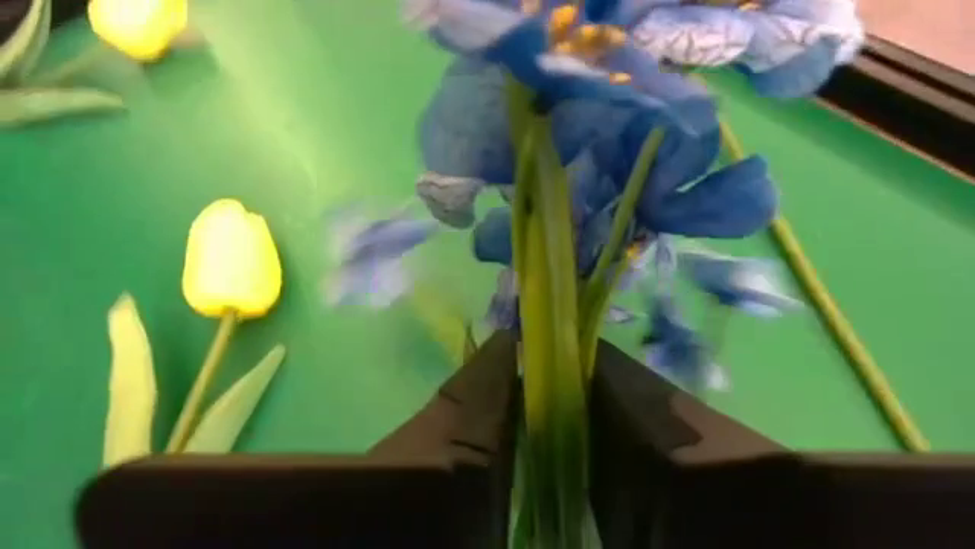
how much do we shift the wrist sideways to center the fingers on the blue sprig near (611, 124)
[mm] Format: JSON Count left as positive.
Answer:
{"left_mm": -13}
